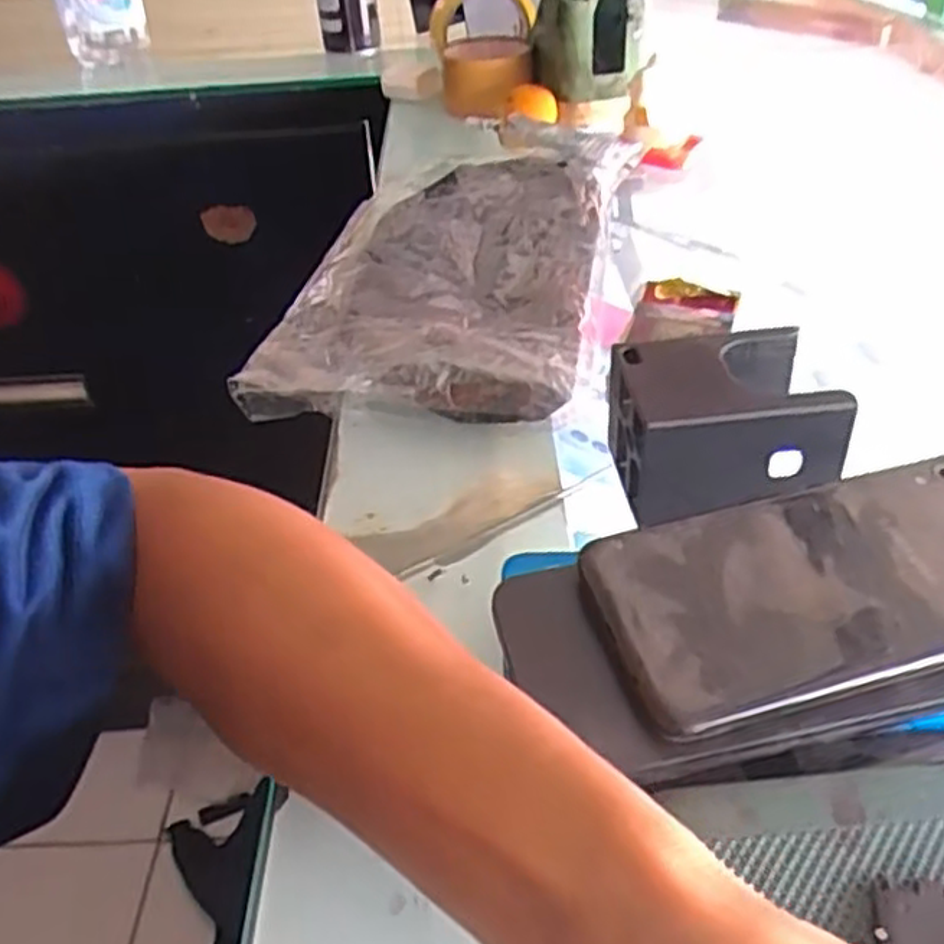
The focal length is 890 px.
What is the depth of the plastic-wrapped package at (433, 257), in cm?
54.2
